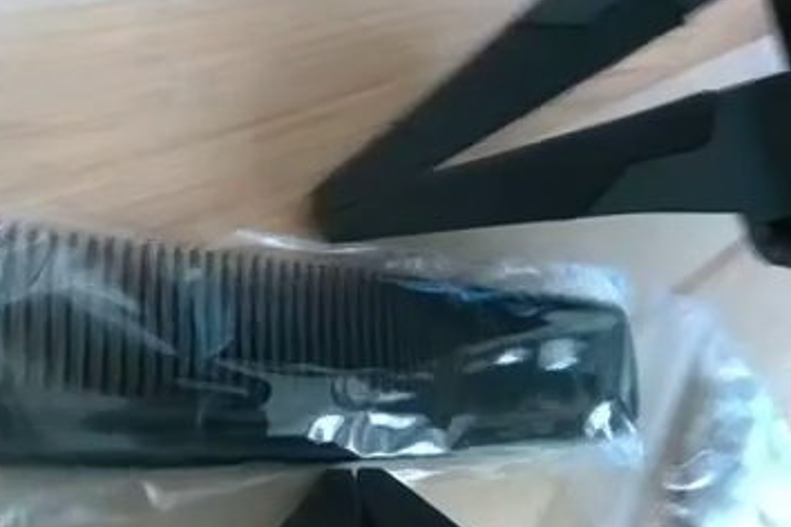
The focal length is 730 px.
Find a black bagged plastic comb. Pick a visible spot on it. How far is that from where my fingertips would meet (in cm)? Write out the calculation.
Where the fingertips would meet: at (362, 499), depth: about 11.0 cm
Black bagged plastic comb: at (153, 353), depth: about 11.0 cm
Ahead = object depth - fingertip depth = 11.0 - 11.0 = 0.0 cm
Right of the fingertips: about -3.2 cm
Down from the fingertips: about -2.2 cm
Total distance = sqrt(ahead^2 + right^2 + down^2) = sqrt(0.0^2 + (-3.2)^2 + (-2.2)^2) = 3.9 cm
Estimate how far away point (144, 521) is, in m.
0.109
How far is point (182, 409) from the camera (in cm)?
11.1
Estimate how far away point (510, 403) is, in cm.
13.9
